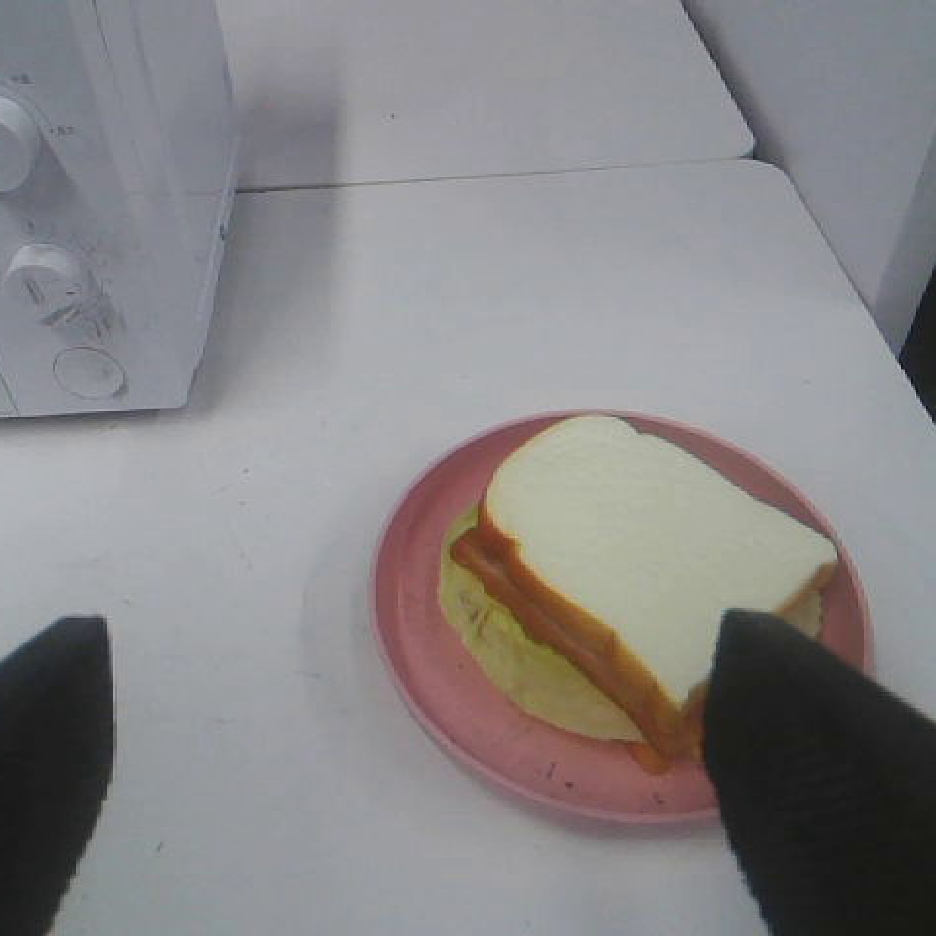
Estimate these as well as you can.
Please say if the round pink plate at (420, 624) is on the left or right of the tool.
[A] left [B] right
B

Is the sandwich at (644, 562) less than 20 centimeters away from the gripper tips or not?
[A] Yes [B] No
B

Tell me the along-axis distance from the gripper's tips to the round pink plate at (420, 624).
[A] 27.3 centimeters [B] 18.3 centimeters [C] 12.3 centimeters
A

